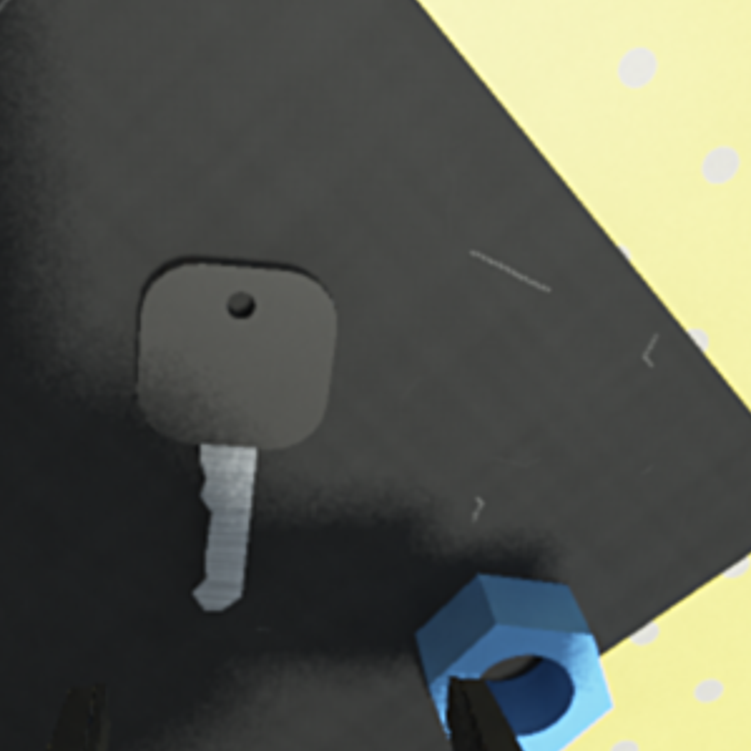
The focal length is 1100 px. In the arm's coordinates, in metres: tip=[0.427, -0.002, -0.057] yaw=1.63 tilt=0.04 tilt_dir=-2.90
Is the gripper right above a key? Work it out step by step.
Key: pixel (234, 383)
Going straight down, the gripper lands at: (271, 600)
Offset right in the image ~ -0.006 m
Offset up in the image ~ 0.039 m
Image right, in the arm's axes = (cos(yaw), sin(yaw)) = (cos(1.63), sin(1.63)) = (-0.059, 0.998)
Image up, in the arm's axes = (-sin(yaw), cos(yaw)) = (-0.998, -0.059)
Move = offset right * image right + offset up * image up = -0.006 * (-0.059, 0.998) + 0.039 * (-0.998, -0.059) = (-0.039, -0.008) m
Target = tip + move = (0.427, -0.002) + (-0.039, -0.008) = (0.388, -0.010) m
Length of the move = sqrt((-0.039)**2 + (-0.008)**2) = 0.040 m
Lined up (within 0.02 m)? 0.040 >= 0.02, so no
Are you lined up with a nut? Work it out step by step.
Nut: pixel (521, 626)
Going straight down, the gripper lands at: (271, 600)
Offset right in the image ~ 0.036 m
Offset up in the image ~ 0.004 m
Image right, in the arm's axes = (cos(yaw), sin(yaw)) = (cos(1.63), sin(1.63)) = (-0.059, 0.998)
Image up, in the arm's axes = (-sin(yaw), cos(yaw)) = (-0.998, -0.059)
Move = offset right * image right + offset up * image up = 0.036 * (-0.059, 0.998) + 0.004 * (-0.998, -0.059) = (-0.006, 0.036) m
Target = tip + move = (0.427, -0.002) + (-0.006, 0.036) = (0.421, 0.034) m
Length of the move = sqrt((-0.006)**2 + 0.036**2) = 0.036 m
Lined up (within 0.02 m)? 0.036 >= 0.02, so no
